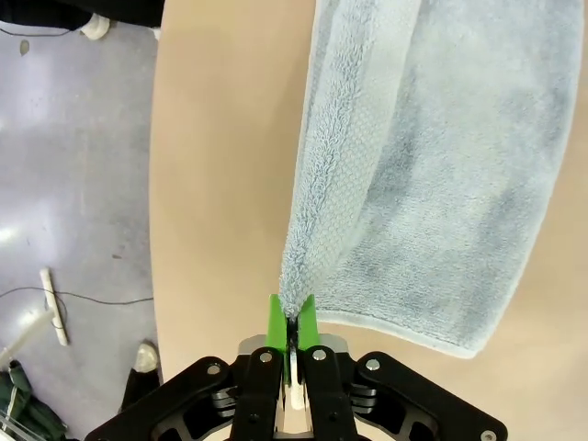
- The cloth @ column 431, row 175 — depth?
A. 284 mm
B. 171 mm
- B. 171 mm
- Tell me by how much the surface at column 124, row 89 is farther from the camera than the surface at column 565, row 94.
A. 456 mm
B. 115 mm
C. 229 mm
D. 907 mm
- D. 907 mm
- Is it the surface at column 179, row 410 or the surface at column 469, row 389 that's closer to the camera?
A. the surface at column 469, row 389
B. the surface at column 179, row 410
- B. the surface at column 179, row 410
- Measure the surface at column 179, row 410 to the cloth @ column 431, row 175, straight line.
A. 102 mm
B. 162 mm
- B. 162 mm
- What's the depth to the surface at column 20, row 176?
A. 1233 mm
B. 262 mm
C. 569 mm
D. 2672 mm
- A. 1233 mm
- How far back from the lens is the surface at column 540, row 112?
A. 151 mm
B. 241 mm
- A. 151 mm
